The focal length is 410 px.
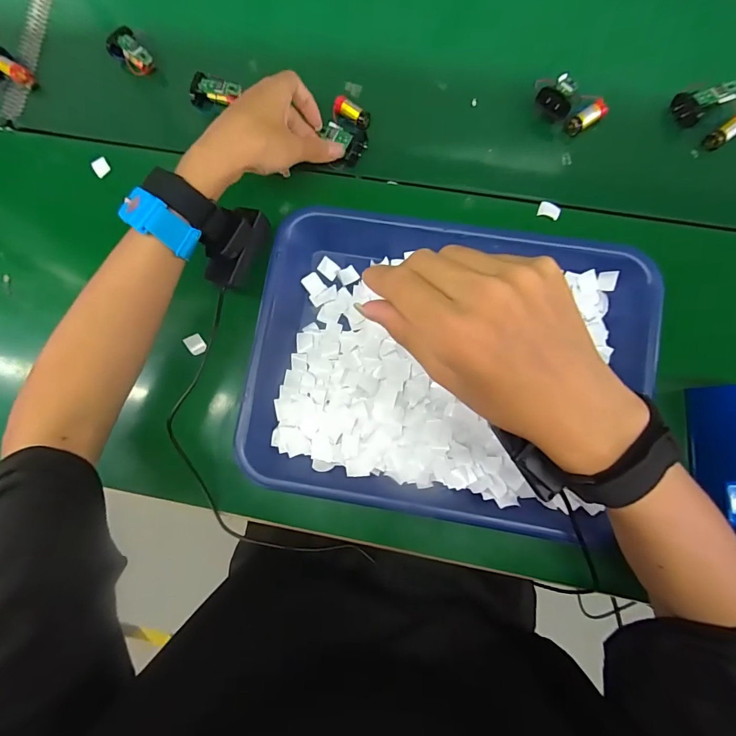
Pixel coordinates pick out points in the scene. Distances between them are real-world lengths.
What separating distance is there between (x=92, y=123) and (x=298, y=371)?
0.407 m

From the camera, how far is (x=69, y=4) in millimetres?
458

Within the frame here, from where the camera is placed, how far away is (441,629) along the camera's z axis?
34.8 cm

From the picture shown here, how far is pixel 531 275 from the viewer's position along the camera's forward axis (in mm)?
184

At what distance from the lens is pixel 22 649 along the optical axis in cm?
19.1

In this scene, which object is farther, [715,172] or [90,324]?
[715,172]

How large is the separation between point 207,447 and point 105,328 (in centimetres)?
14.4

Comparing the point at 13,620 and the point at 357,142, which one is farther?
the point at 357,142

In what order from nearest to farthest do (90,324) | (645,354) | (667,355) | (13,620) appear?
(13,620)
(90,324)
(645,354)
(667,355)

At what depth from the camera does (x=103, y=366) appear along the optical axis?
29.6cm

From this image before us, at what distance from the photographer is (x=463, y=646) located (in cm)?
33.4

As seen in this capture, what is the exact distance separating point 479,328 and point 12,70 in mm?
576

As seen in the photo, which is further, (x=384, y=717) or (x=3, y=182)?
(x=3, y=182)

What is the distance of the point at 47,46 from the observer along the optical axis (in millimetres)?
454

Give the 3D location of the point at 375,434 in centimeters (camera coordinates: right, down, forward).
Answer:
(0.7, 5.9, 36.2)

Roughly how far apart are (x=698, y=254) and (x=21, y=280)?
2.632 feet

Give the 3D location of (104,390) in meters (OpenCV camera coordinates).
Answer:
(-0.194, 0.016, 0.301)

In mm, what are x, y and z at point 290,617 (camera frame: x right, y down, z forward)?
(-64, 207, 339)

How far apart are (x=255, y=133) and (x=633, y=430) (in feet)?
1.068

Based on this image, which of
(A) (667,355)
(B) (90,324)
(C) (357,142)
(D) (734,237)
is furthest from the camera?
(A) (667,355)

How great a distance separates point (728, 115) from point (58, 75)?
691 millimetres

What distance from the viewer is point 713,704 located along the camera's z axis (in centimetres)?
22.2

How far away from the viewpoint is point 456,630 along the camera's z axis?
34.4 cm
